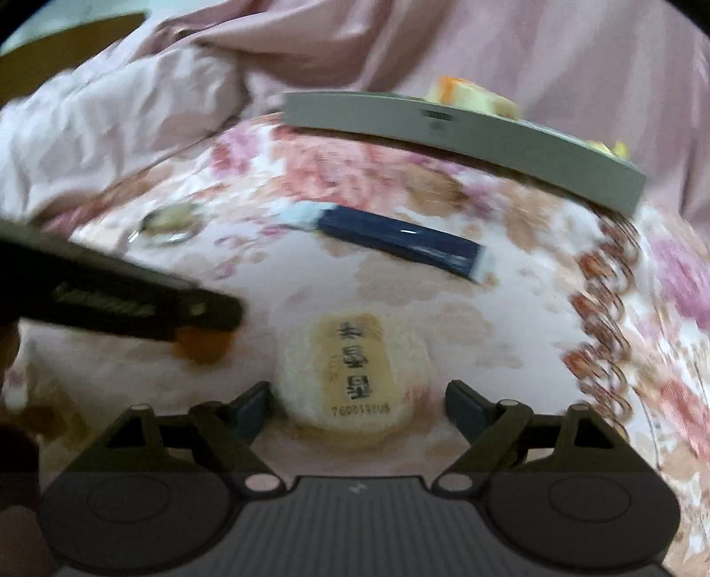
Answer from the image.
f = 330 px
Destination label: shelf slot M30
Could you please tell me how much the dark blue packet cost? I can't tell from the photo.
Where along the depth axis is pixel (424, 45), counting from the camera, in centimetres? around 43.8 centimeters
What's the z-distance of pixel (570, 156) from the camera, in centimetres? around 17.1 centimeters
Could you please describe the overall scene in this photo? A black gripper reaches over a surface covered with a floral cloth, with a round, pale wrapped item bearing dark printed characters in front of it. A dark blue packet with pale ends and a grey tray lie further back, and another dark arm-like object comes in from the left. Pinkish draped fabric fills the background.
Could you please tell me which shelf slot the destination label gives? M30
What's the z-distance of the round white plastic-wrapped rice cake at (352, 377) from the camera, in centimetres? around 14.0 centimeters
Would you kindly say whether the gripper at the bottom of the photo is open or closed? It is open.
